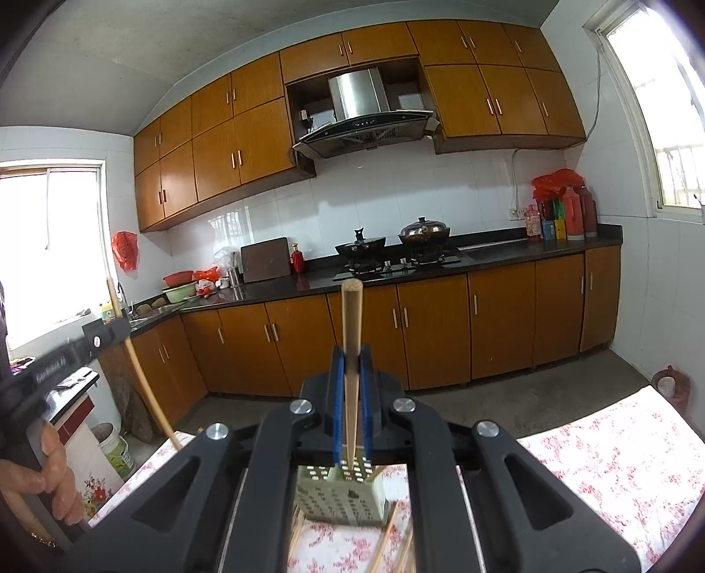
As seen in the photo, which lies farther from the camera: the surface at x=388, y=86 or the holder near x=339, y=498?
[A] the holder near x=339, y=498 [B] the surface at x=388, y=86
[B]
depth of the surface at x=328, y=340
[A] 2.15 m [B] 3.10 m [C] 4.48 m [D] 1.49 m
[D]
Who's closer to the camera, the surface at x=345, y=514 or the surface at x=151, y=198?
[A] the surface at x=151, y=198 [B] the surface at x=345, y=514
[B]
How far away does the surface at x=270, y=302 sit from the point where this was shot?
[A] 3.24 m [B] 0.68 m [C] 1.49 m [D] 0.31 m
[C]
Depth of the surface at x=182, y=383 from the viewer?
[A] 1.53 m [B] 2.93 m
[A]
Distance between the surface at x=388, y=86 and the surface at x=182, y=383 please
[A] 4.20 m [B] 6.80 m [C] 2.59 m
[C]
